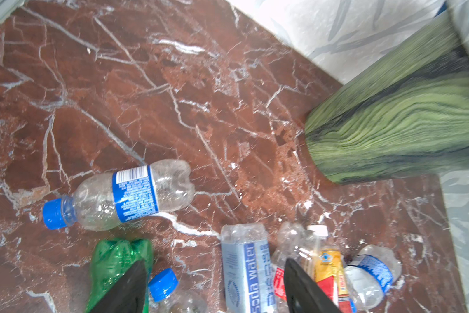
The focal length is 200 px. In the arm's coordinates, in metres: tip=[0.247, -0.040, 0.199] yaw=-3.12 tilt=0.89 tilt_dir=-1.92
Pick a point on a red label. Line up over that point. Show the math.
Red label: pixel (278, 292)
Going straight down, the gripper lands at: (152, 249)
Gap right in the image ~ 0.163 m
Gap up in the image ~ -0.053 m
Image right, in the arm's axes = (cos(yaw), sin(yaw)) = (cos(-3.12), sin(-3.12)) = (-1.000, -0.022)
Image up, in the arm's axes = (-sin(yaw), cos(yaw)) = (0.022, -1.000)
Move = gap right * image right + gap up * image up = 0.163 * (-1.000, -0.022) + (-0.053) * (0.022, -1.000) = (-0.164, 0.049) m
New position = tip + move = (0.247, -0.040) + (-0.164, 0.049) = (0.083, 0.009) m
Distance to move = sqrt((-0.164)**2 + 0.049**2) = 0.171 m
Already lined up (within 0.02 m)? 0.171 >= 0.02, so no
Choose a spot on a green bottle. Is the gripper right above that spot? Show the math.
Green bottle: pixel (117, 254)
Going straight down, the gripper lands at: (152, 249)
Gap right in the image ~ -0.043 m
Gap up in the image ~ 0.000 m
Image right, in the arm's axes = (cos(yaw), sin(yaw)) = (cos(-3.12), sin(-3.12)) = (-1.000, -0.022)
Image up, in the arm's axes = (-sin(yaw), cos(yaw)) = (0.022, -1.000)
Move = gap right * image right + gap up * image up = -0.043 * (-1.000, -0.022) + 0.000 * (0.022, -1.000) = (0.043, 0.001) m
New position = tip + move = (0.247, -0.040) + (0.043, 0.001) = (0.290, -0.039) m
Distance to move = sqrt(0.043**2 + 0.001**2) = 0.043 m
Lined up (within 0.02 m)? 0.043 >= 0.02, so no
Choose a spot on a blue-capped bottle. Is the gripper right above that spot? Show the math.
Blue-capped bottle: pixel (115, 198)
Going straight down, the gripper lands at: (152, 249)
Gap right in the image ~ -0.052 m
Gap up in the image ~ 0.051 m
Image right, in the arm's axes = (cos(yaw), sin(yaw)) = (cos(-3.12), sin(-3.12)) = (-1.000, -0.022)
Image up, in the arm's axes = (-sin(yaw), cos(yaw)) = (0.022, -1.000)
Move = gap right * image right + gap up * image up = -0.052 * (-1.000, -0.022) + 0.051 * (0.022, -1.000) = (0.053, -0.050) m
New position = tip + move = (0.247, -0.040) + (0.053, -0.050) = (0.300, -0.090) m
Distance to move = sqrt(0.053**2 + (-0.050)**2) = 0.073 m
Lined up (within 0.02 m)? 0.073 >= 0.02, so no
